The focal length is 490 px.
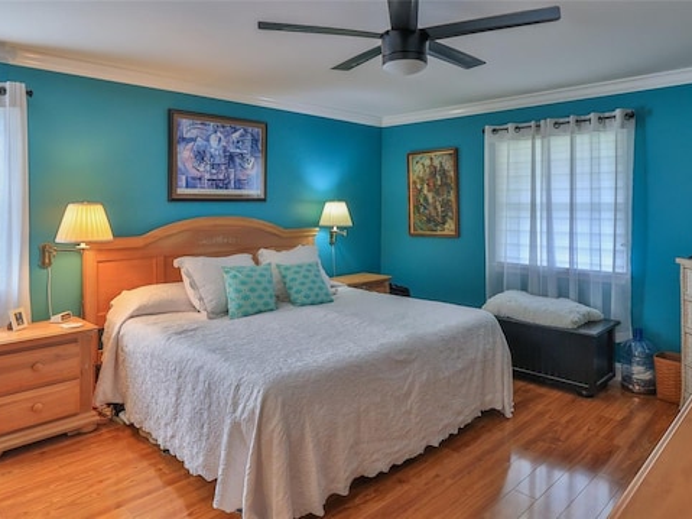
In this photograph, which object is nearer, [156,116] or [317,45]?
[317,45]

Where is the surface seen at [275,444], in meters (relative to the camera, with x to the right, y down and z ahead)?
(-0.29, 0.76, 2.03)

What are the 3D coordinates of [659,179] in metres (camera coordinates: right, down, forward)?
(2.37, -0.60, 3.68)

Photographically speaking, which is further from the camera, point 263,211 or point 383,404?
point 263,211

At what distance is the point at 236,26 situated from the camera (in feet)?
8.83

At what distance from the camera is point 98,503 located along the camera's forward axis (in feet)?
7.72

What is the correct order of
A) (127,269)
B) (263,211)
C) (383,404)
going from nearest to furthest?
1. (383,404)
2. (127,269)
3. (263,211)

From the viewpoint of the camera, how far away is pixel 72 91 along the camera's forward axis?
3.36 metres

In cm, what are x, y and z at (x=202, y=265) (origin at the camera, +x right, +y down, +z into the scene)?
(-101, 4, 352)

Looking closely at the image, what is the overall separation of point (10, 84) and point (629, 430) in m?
4.35

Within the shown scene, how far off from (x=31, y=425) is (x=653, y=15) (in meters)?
4.03

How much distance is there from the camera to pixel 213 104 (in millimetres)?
4088

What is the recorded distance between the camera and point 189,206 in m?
4.01

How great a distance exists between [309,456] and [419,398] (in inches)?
30.4

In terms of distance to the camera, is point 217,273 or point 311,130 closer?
point 217,273

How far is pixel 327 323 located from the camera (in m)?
3.09

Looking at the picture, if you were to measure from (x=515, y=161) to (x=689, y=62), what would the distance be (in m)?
1.44

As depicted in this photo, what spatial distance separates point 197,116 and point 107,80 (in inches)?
26.7

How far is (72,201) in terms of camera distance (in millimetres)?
3404

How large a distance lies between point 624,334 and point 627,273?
48 cm

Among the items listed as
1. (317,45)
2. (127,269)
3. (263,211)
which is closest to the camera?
(317,45)

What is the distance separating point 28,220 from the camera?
3.16 m

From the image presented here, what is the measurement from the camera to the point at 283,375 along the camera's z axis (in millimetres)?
2157
